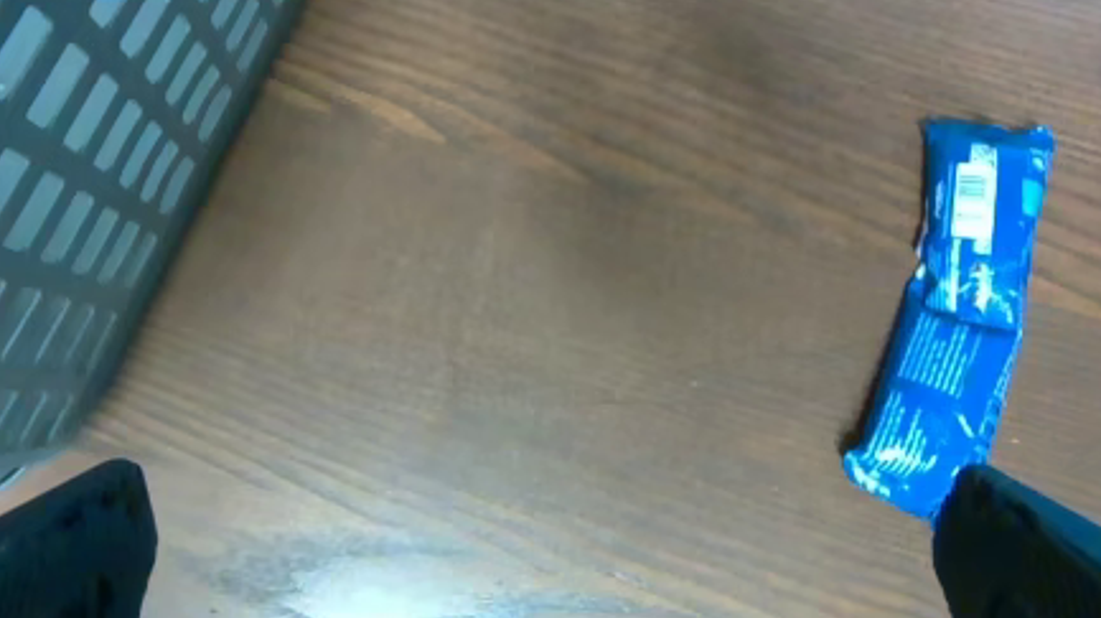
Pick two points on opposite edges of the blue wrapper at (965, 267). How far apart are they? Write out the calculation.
Actual size ≈ 18.8 cm
Edge pixels: (906, 509), (999, 129)
Size in pixels = sqrt((999 - 906)^2 + (509 - 129)^2) = 391 px
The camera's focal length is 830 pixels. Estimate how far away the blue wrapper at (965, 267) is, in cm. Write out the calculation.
Distance from the camera = focal length * actual size / size in pixels = 830 * 18.8 / 391 = 39.9 cm
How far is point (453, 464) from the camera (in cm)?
38.1
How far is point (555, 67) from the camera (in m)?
0.433
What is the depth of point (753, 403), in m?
0.389
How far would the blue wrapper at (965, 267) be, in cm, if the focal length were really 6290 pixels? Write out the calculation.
Distance from the camera = focal length * actual size / size in pixels = 6290 * 18.8 / 391 = 302.4 cm
